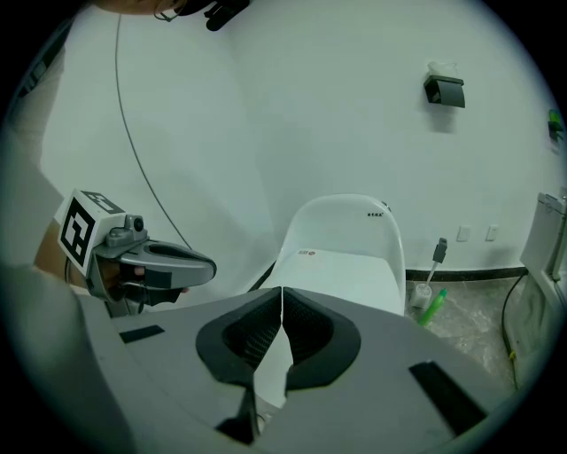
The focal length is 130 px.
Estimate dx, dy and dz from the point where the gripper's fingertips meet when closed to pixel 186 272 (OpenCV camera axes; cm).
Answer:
(-8.9, -0.5, 0.5)

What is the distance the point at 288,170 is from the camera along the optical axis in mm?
790

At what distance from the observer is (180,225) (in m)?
0.473

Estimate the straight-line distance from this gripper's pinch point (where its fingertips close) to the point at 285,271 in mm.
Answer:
326

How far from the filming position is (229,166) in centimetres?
67.2

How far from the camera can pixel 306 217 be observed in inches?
19.62

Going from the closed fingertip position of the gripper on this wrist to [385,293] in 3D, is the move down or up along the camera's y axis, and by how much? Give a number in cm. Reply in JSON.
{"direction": "down", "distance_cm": 11.3}

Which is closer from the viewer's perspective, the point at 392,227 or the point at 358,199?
the point at 392,227

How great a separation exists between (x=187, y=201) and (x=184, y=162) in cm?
17.1

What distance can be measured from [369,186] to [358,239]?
14.59 inches

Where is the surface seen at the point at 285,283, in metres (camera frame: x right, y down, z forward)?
(0.005, 0.176, 0.377)

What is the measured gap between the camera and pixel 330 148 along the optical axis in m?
0.625

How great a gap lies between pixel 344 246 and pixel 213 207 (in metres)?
0.600

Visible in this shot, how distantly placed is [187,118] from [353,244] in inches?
34.36

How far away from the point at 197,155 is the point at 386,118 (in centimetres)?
89.3

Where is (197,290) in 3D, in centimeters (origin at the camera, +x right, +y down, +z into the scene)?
(-40.4, 31.0, 52.4)

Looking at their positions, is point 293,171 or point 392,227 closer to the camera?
point 392,227

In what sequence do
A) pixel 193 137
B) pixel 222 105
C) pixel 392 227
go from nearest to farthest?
pixel 392 227 → pixel 193 137 → pixel 222 105

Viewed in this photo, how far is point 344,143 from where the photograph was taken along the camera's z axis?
1.909 ft

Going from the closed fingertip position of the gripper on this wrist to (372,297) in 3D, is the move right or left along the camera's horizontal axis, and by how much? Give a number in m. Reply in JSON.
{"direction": "right", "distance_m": 0.217}

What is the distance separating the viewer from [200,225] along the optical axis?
554 millimetres

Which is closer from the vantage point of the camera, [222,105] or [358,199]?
[358,199]

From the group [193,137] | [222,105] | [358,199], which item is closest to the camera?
[358,199]

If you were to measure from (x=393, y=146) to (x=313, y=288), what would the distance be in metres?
0.703

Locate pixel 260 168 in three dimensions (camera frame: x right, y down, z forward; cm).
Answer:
(-16.4, -38.4, 87.2)

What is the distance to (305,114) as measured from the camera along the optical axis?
0.602 metres

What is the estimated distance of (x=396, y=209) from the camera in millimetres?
576
